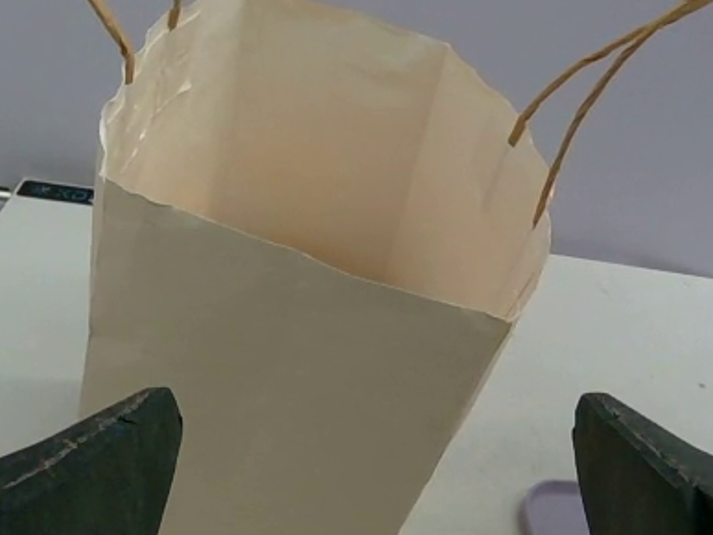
### What distance is the point at x=115, y=519 from the camera at?
About 117 millimetres.

### What distance is the bag at pixel x=303, y=486 from the camera at?
About 242 millimetres.

### What distance is the point at x=170, y=268 from the camera at?
About 210 millimetres.

